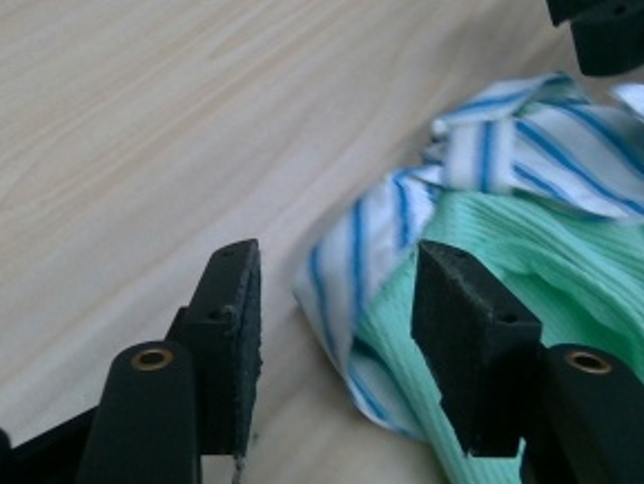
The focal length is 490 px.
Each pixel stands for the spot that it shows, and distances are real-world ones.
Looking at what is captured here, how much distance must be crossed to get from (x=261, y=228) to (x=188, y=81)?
0.243ft

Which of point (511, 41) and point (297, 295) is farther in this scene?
point (511, 41)

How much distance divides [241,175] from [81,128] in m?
0.06

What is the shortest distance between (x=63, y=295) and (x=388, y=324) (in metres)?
0.10

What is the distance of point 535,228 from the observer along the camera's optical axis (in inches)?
5.19

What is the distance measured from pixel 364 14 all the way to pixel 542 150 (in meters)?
0.12

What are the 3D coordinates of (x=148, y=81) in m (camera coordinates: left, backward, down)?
(0.070, -0.192, -0.065)

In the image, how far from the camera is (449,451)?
0.12m

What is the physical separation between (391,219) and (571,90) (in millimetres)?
106

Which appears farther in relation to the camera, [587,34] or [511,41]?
[511,41]

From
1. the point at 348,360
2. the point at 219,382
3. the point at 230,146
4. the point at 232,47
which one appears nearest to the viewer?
the point at 219,382

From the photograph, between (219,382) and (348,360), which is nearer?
(219,382)

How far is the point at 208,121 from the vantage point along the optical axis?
0.611 feet

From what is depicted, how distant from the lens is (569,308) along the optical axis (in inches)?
5.50

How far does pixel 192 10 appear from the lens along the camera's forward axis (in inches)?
8.44

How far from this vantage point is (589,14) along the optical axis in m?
0.15

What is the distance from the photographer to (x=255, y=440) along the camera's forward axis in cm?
13.6

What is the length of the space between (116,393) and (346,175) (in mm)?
135

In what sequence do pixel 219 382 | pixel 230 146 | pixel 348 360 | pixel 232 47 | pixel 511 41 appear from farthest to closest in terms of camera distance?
pixel 511 41 → pixel 232 47 → pixel 230 146 → pixel 348 360 → pixel 219 382

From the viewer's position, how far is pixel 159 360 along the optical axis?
0.232 feet

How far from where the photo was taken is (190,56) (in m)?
0.20

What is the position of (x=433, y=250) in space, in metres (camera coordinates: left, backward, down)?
(-0.021, -0.093, 0.002)

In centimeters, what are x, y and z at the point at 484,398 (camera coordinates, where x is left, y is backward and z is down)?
(-2.4, -7.2, 2.3)
